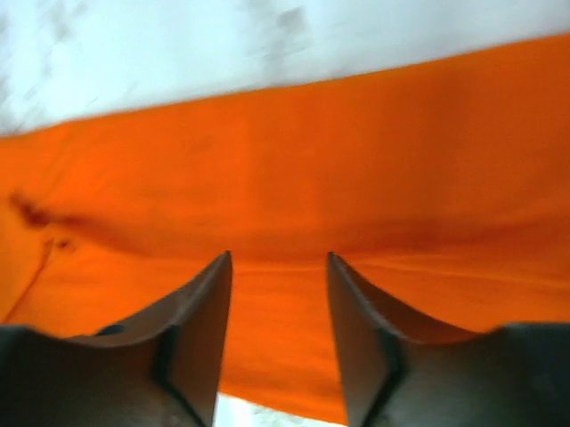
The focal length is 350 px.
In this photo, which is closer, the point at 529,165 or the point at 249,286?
the point at 529,165

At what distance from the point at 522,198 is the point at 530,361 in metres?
0.150

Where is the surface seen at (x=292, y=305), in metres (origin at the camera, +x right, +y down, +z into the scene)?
(0.006, 0.056, 0.215)

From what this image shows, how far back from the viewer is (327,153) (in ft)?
0.625

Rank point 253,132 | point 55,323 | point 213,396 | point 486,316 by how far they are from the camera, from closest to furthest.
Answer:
point 213,396
point 486,316
point 253,132
point 55,323

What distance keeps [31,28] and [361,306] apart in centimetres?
33.0

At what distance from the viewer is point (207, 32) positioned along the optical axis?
20.8cm

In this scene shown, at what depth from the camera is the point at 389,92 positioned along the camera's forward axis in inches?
6.77

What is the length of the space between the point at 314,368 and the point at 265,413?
2.46 inches

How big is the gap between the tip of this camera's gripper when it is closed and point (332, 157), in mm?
72

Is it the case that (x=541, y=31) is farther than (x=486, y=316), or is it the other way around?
(x=486, y=316)

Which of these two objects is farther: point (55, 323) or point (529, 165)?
point (55, 323)

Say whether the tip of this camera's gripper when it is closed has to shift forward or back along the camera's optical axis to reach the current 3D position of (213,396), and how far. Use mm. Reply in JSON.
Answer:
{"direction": "back", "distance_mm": 41}

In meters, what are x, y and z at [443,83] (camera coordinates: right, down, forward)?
(0.075, -0.061, 0.161)

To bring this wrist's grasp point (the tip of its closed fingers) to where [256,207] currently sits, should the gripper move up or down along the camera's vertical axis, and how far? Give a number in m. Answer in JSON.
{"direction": "up", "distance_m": 0.025}

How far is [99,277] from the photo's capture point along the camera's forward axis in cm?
28.4

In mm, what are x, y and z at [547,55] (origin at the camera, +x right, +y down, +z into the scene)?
(110, -66, 143)

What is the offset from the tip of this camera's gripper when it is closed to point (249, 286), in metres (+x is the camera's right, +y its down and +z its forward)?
(-0.020, 0.026, 0.077)

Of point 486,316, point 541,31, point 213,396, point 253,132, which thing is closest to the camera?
point 213,396

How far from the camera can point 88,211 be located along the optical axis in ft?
0.893

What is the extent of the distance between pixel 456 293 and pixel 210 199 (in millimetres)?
152

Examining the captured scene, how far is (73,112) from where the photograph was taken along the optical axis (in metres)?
0.269

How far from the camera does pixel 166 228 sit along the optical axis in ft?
0.805

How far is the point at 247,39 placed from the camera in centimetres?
19.9

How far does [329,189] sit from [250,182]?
0.163 feet

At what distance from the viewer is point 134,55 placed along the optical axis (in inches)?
9.21

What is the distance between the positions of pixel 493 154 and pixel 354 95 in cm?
7.1
